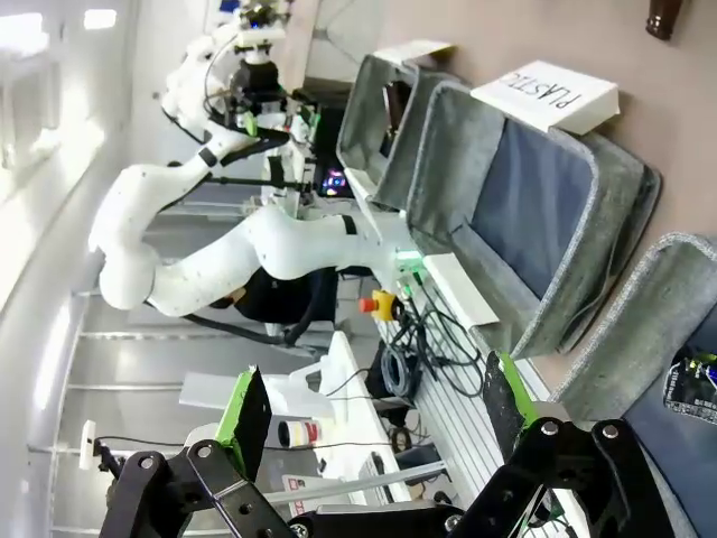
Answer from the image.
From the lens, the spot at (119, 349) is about 2981 mm away.
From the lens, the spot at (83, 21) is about 2398 mm away.
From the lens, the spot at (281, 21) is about 2011 mm away.
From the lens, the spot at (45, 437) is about 2110 mm away.
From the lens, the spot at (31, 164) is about 2048 mm away.
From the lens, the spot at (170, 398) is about 2892 mm away.
